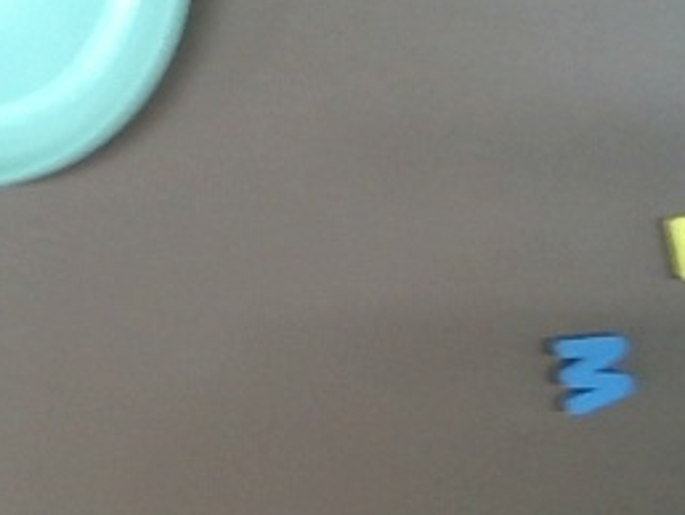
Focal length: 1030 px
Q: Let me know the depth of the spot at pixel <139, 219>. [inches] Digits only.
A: 18.4
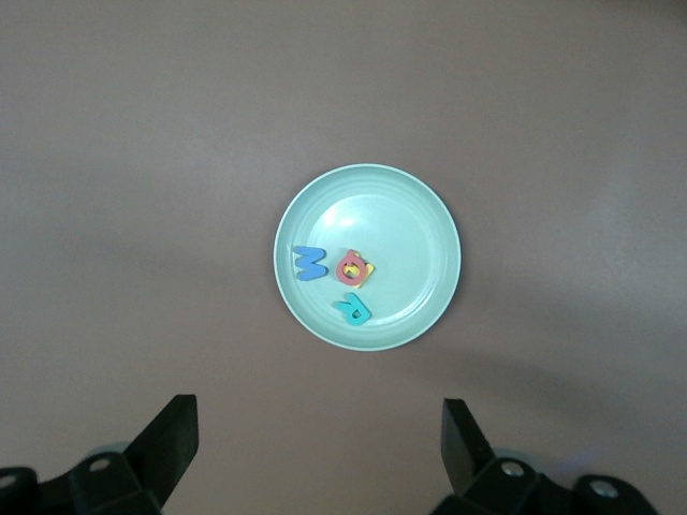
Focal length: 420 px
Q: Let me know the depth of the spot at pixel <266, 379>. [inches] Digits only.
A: 19.4
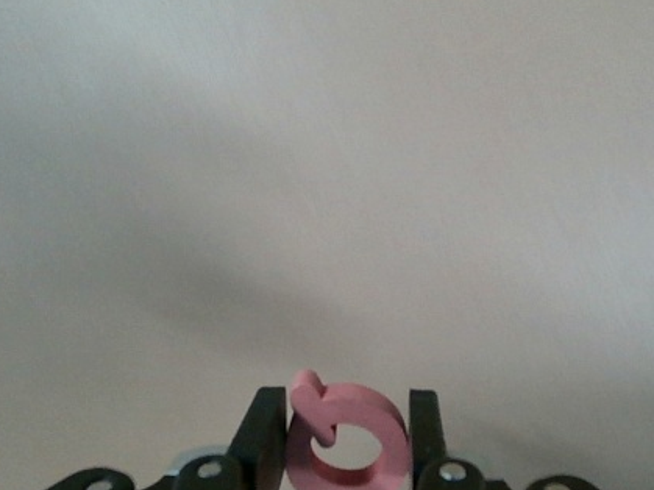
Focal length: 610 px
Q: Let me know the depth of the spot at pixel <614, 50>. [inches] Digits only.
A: 9.6
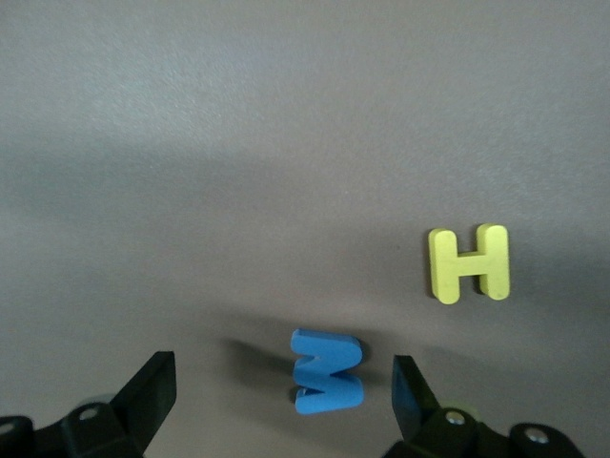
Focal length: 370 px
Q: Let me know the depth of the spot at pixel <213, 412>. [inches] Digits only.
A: 7.1
